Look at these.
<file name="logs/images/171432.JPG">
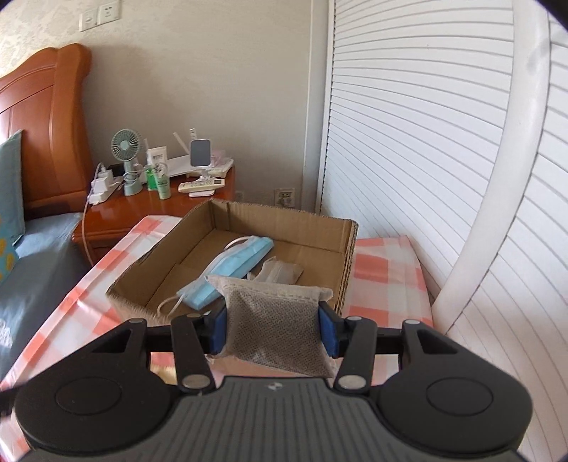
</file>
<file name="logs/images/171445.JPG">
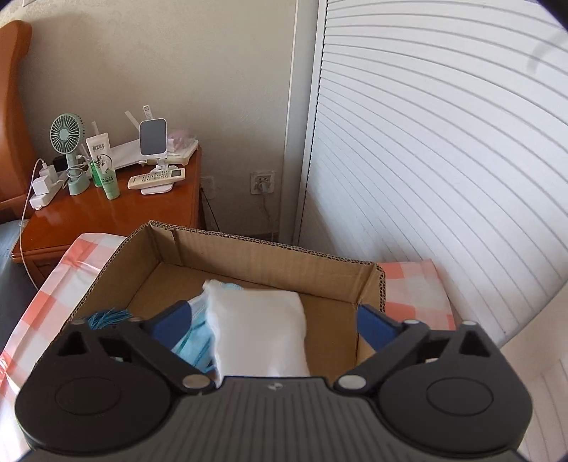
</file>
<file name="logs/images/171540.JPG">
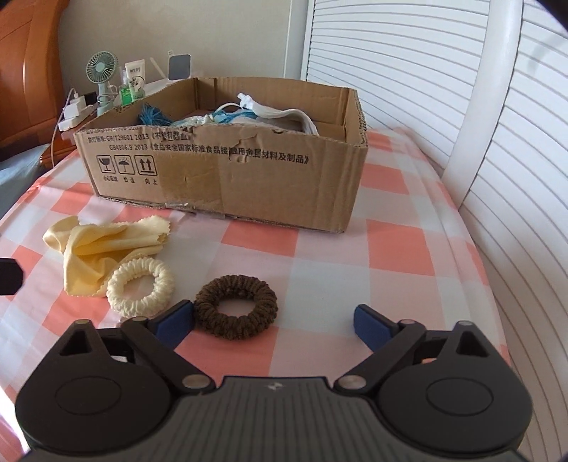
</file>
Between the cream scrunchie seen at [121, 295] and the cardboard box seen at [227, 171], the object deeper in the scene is the cardboard box.
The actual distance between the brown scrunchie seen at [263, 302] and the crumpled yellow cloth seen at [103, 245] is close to 0.121 m.
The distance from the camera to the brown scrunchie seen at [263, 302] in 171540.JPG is 0.149 m.
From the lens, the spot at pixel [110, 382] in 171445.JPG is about 0.048 m away.
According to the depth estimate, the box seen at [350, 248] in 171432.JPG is 0.349 m from the camera.
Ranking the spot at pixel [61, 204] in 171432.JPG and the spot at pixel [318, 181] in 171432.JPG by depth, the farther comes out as the spot at pixel [318, 181] in 171432.JPG.
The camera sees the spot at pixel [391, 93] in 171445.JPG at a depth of 0.364 m.
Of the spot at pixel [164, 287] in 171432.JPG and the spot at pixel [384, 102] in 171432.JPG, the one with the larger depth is the spot at pixel [384, 102] in 171432.JPG.
